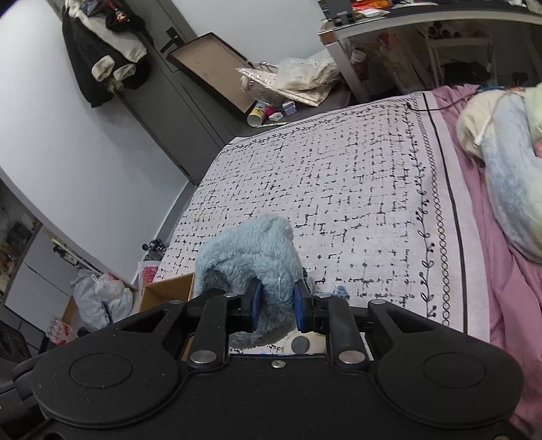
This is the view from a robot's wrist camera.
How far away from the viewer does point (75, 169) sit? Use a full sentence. Looking through the camera, point (75, 169) is about 1073 mm away.
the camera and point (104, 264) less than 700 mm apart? no
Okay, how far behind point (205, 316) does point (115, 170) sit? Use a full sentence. Point (115, 170) sits deeper in the scene than point (205, 316), by 1237 mm.
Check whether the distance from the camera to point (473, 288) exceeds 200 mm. yes
